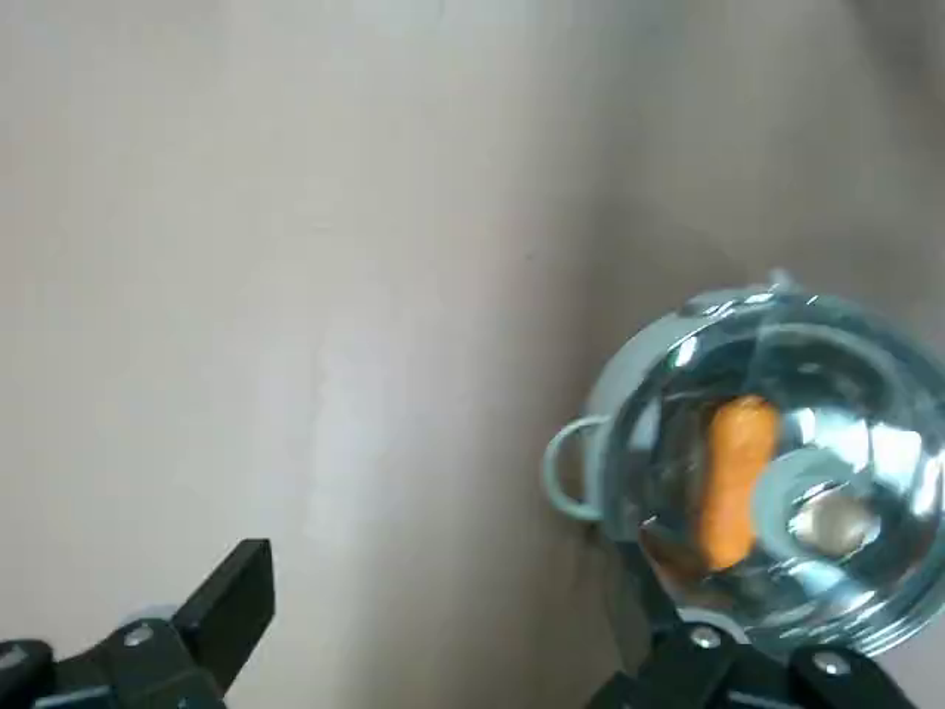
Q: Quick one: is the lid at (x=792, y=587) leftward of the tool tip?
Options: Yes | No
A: No
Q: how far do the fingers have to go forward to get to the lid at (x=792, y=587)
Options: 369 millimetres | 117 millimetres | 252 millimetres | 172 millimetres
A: 252 millimetres
